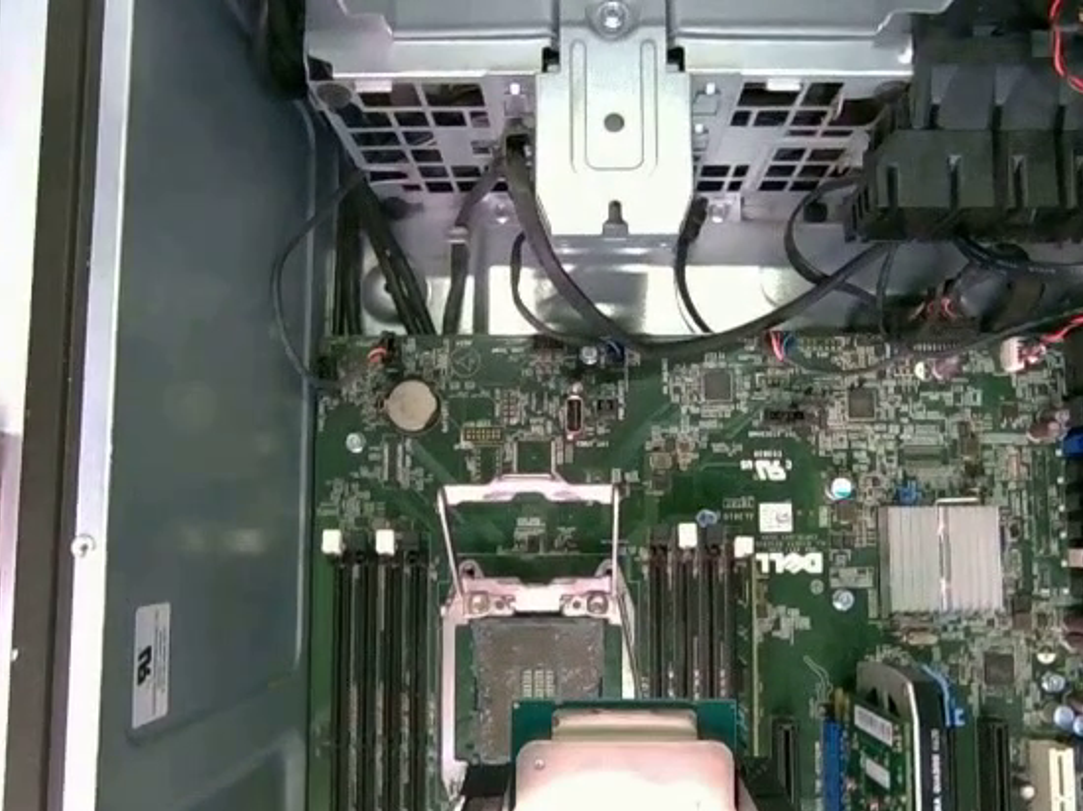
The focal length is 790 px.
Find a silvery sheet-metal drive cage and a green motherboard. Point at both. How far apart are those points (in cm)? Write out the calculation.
Silvery sheet-metal drive cage: pixel (654, 103), depth ≈ 24.1 cm
Green motherboard: pixel (747, 491), depth ≈ 31.3 cm
Offset across the image ≈ 12.9 cm
Depth offset = 31.3 - 24.1 = 7.2 cm
Total distance = √(offset across the image² + depth offset²) = √(12.9² + 7.2²) = 14.8 cm
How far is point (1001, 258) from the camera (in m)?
0.259
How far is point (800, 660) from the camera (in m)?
0.307
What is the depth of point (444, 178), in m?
0.316
